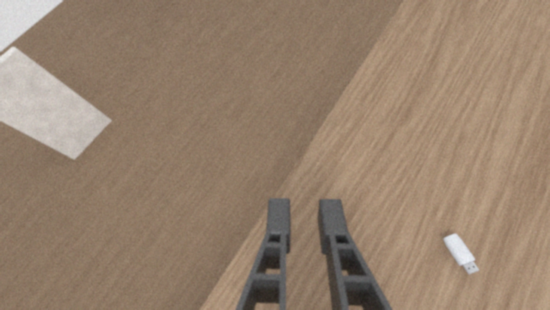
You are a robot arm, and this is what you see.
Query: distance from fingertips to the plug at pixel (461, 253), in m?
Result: 0.150 meters
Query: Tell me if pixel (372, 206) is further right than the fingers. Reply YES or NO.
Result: YES
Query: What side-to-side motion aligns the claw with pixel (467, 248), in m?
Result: 0.131 meters to the right
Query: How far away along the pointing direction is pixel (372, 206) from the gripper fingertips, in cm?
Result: 7.8 centimeters
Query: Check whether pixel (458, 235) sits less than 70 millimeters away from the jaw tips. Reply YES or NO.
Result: NO
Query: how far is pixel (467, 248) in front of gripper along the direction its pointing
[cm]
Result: 3.2 centimeters
